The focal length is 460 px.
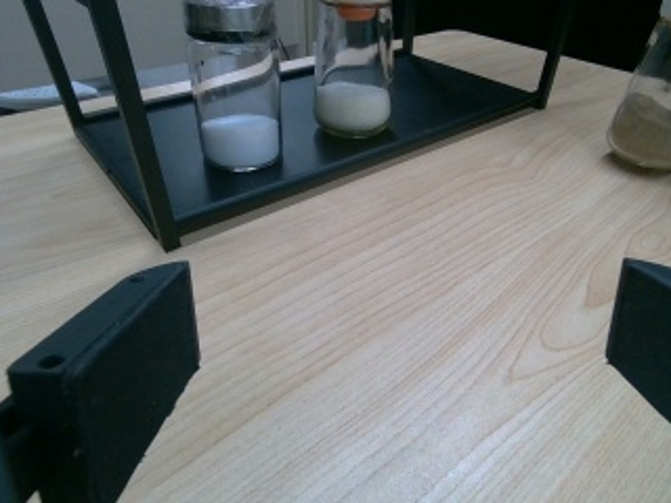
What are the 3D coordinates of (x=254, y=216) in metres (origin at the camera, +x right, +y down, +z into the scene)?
(-0.057, -0.024, 0.326)

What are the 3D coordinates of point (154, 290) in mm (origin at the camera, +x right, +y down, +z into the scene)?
(-32, 7, 81)

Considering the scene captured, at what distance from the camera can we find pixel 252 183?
1.138 feet

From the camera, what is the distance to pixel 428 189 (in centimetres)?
36.0

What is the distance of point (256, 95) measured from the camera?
32.6cm

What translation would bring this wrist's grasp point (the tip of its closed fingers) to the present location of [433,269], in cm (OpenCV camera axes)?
(4.6, 0.3, 16.6)

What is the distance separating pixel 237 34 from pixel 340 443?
0.251m

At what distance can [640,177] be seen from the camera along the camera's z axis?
0.379 m

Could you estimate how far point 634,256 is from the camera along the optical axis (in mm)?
290

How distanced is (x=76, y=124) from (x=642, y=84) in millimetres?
481

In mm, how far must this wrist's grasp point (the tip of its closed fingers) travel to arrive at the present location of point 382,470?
102

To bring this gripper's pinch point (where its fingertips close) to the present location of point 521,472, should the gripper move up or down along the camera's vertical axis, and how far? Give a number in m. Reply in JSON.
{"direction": "down", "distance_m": 0.080}

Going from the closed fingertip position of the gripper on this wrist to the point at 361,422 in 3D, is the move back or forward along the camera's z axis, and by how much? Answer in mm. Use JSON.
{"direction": "forward", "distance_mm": 82}

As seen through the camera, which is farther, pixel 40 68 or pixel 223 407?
pixel 40 68

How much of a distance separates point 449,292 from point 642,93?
0.821 feet

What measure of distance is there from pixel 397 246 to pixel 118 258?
0.574ft

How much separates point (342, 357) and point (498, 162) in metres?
0.260

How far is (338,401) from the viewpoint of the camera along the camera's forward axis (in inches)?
8.02

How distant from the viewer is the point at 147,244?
11.79 inches

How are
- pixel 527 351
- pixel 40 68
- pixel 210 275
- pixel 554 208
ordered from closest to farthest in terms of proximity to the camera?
pixel 527 351, pixel 210 275, pixel 554 208, pixel 40 68

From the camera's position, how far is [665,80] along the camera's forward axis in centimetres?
33.4

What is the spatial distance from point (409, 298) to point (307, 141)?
20.4cm

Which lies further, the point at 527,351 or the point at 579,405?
the point at 527,351

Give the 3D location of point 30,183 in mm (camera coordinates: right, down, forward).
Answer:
(-237, -53, 362)

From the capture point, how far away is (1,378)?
0.701 ft

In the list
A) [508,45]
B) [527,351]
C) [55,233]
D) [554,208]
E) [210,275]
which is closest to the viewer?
[527,351]

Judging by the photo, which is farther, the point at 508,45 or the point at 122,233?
the point at 508,45
